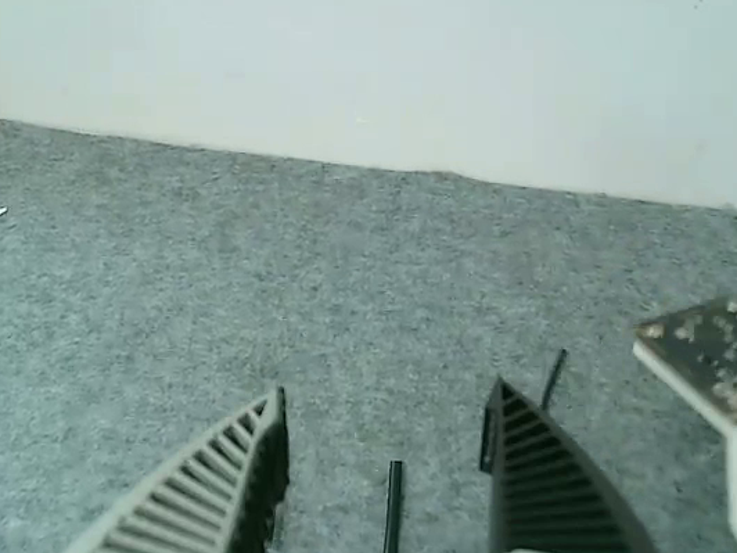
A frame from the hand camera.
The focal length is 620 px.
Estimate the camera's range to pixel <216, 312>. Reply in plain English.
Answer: Depth: 36.7 cm.
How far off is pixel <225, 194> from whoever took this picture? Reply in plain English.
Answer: 44.6 cm or so.
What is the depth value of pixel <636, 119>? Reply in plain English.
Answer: I'd say 39.6 cm.
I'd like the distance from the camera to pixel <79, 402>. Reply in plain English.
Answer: I'd say 32.6 cm.
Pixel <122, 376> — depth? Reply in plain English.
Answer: Roughly 33.7 cm from the viewpoint.
